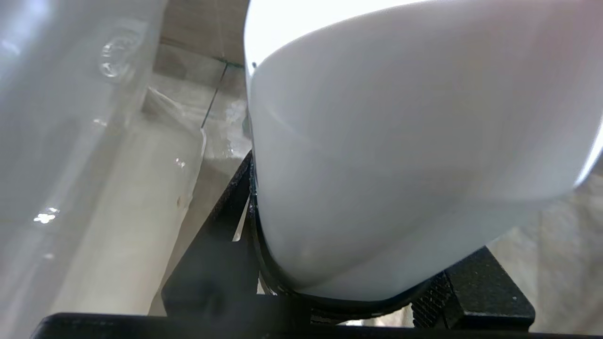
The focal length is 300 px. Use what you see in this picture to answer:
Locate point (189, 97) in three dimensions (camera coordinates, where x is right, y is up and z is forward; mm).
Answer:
(-218, 139, 579)

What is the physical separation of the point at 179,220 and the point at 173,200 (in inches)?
1.32

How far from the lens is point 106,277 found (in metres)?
0.42

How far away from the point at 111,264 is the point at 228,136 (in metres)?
0.28

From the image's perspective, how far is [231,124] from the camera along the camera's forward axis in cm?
58.8

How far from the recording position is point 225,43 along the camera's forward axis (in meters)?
0.58

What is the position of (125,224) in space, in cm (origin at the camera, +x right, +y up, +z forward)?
(-26.2, -8.1, 44.3)

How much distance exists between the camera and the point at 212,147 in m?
0.56

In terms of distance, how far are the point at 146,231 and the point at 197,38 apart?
37.3 centimetres

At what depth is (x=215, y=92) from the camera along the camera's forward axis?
0.62m

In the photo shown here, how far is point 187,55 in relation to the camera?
0.61 meters

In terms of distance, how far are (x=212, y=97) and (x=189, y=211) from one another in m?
0.24

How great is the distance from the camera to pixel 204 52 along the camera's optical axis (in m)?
0.60

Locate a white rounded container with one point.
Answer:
[404, 165]

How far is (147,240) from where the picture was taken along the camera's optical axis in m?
0.45
